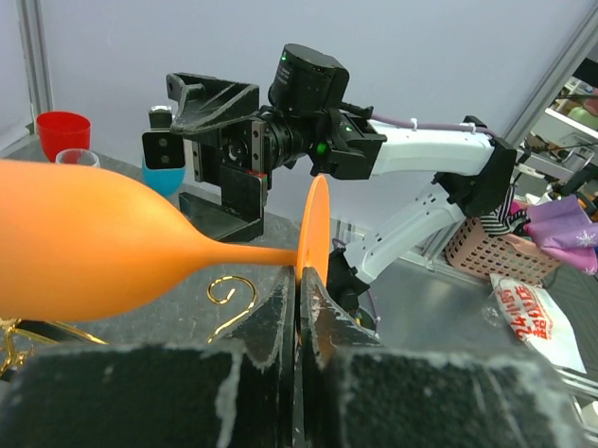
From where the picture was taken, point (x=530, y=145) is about 0.900 m away.
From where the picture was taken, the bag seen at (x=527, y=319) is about 0.821 m away.
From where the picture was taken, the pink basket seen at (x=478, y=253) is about 0.901 m away.
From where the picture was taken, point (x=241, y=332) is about 0.083 m away.
